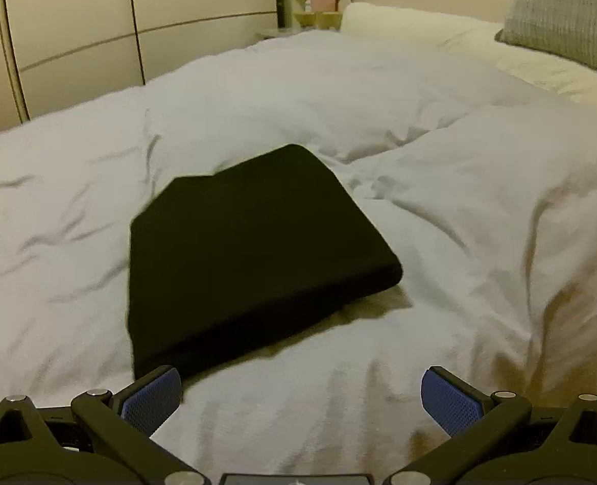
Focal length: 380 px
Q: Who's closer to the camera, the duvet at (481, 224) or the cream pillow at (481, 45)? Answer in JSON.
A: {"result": "duvet"}
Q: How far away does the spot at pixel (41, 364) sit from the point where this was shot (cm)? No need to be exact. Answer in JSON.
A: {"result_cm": 26}
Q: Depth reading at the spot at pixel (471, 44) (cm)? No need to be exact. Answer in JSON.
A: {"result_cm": 85}
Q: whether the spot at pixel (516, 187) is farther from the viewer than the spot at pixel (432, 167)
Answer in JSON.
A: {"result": false}
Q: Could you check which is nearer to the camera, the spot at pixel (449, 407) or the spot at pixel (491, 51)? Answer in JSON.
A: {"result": "spot at pixel (449, 407)"}
